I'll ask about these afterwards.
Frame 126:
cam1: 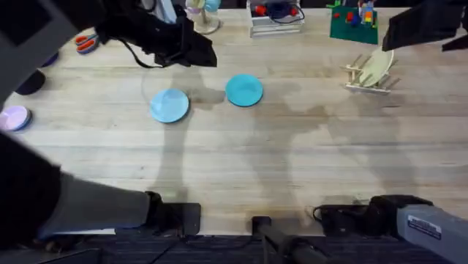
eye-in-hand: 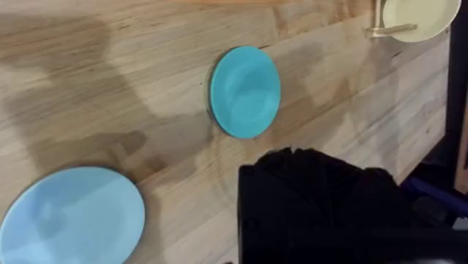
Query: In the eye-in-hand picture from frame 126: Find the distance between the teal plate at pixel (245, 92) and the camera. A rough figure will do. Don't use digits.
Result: Three hundred forty-two millimetres.
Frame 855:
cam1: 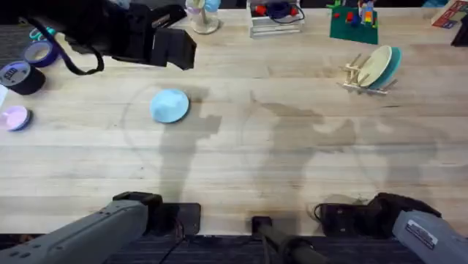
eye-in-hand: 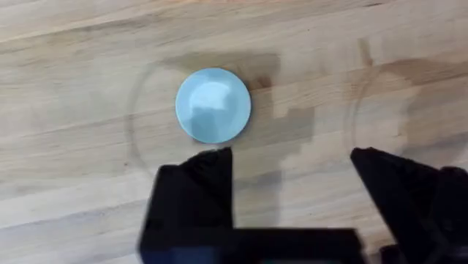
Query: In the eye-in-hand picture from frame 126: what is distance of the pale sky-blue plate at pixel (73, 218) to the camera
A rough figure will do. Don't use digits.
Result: Two hundred forty millimetres.
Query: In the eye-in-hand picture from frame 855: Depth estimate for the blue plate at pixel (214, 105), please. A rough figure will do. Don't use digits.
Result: Four hundred thirteen millimetres.
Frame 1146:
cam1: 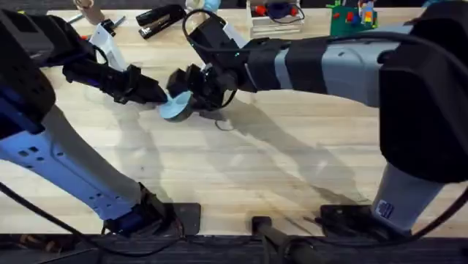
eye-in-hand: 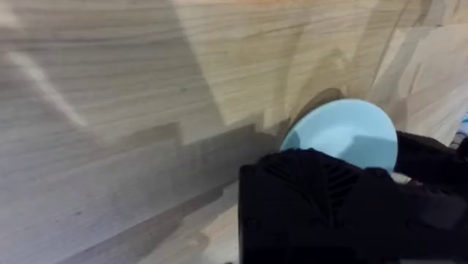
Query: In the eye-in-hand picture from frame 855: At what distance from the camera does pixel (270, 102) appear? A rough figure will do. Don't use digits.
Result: Four hundred twenty-one millimetres.
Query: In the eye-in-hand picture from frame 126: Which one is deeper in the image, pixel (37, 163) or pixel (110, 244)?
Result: Pixel (110, 244).
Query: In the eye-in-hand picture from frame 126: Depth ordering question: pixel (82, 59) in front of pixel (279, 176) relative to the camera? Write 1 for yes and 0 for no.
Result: 0
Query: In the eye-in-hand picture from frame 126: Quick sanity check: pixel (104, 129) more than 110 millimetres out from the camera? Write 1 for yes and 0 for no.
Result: 1
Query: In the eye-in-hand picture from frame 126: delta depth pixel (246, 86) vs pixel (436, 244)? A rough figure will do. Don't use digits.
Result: Two hundred thirty-nine millimetres.
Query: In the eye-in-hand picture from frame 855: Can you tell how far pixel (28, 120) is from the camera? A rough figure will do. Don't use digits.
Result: Four hundred four millimetres.
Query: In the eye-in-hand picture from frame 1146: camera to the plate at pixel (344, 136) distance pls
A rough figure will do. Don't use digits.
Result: Two hundred fifteen millimetres.
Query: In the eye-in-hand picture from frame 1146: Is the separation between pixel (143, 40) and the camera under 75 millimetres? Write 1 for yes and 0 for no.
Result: 0
